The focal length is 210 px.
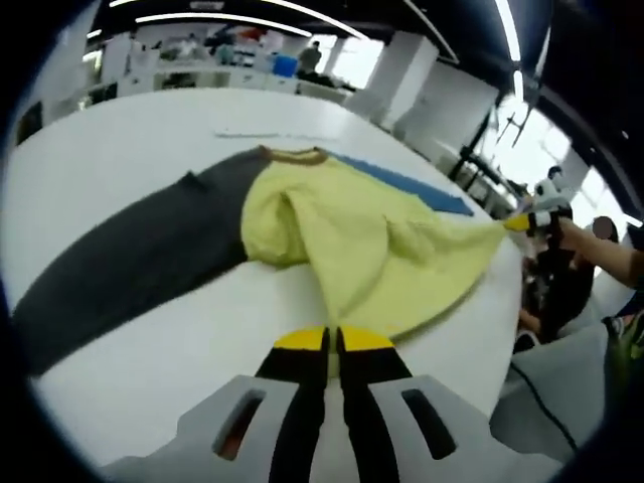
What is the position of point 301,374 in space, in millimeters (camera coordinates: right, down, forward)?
(-11, 52, 67)

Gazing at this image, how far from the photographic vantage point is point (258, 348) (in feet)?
0.416

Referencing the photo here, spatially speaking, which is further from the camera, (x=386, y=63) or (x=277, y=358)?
(x=386, y=63)

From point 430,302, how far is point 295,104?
80.1cm

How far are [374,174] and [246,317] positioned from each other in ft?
1.175

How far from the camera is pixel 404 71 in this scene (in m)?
3.025

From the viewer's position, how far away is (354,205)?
0.910 ft

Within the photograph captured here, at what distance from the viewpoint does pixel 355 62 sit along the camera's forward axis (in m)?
3.979

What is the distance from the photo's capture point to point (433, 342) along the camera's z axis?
175 mm

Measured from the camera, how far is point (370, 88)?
370.0cm

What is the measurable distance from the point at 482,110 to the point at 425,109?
132.7 cm

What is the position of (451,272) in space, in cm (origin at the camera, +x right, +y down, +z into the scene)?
(15.5, 4.6, 24.2)

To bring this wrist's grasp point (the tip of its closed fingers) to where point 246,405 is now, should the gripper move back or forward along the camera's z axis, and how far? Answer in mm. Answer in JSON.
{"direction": "back", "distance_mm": 77}

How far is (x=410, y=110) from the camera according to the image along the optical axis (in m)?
3.710

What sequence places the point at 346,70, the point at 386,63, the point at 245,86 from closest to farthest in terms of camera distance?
1. the point at 245,86
2. the point at 386,63
3. the point at 346,70

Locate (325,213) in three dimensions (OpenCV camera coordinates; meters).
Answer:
(-0.006, -0.024, 0.232)

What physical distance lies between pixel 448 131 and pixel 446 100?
2.442 feet

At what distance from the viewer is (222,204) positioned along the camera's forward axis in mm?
205

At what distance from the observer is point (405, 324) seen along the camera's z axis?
0.529 ft

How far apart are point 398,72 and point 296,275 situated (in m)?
4.556

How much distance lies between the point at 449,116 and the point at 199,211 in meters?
4.915

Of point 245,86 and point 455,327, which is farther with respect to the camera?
point 245,86

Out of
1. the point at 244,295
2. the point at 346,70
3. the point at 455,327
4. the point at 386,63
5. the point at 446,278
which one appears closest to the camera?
the point at 244,295

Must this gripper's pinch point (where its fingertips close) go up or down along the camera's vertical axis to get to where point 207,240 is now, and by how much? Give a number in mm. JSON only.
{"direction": "up", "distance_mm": 46}

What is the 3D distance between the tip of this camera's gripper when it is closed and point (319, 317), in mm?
39

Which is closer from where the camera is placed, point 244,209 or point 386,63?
point 244,209

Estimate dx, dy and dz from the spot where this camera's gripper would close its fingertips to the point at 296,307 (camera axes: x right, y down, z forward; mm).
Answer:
(-24, 5, 36)
